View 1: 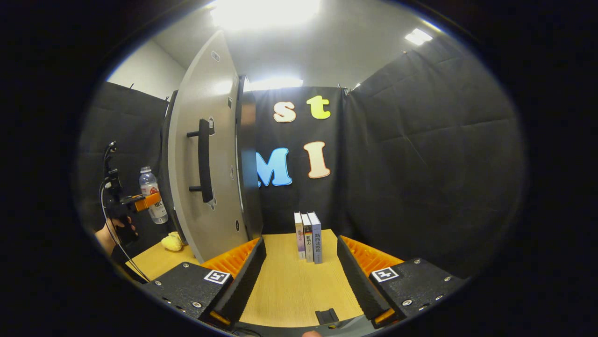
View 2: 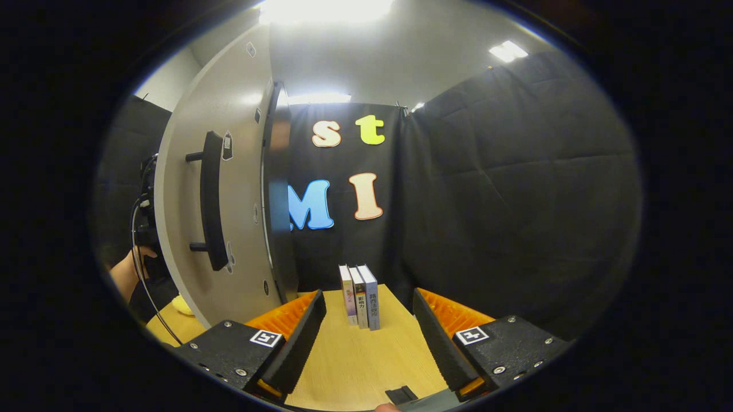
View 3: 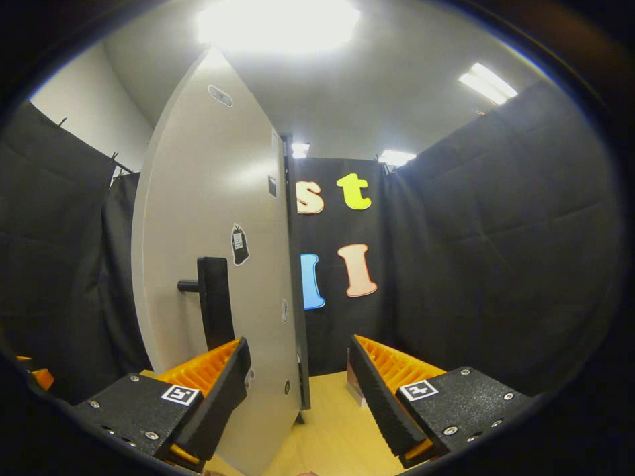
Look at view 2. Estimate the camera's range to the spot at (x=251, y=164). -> Approx. 323 mm
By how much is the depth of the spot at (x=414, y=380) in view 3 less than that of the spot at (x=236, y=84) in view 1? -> 368 mm
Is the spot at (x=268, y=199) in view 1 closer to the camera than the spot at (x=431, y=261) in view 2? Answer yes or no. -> No
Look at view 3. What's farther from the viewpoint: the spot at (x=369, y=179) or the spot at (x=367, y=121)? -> The spot at (x=367, y=121)
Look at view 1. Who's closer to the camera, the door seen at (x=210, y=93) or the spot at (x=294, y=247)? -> The door seen at (x=210, y=93)
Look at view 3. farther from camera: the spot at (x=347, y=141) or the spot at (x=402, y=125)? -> The spot at (x=347, y=141)
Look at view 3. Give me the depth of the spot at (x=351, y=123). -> Approx. 2197 mm
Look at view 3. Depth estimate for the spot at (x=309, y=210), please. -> Approx. 1090 mm
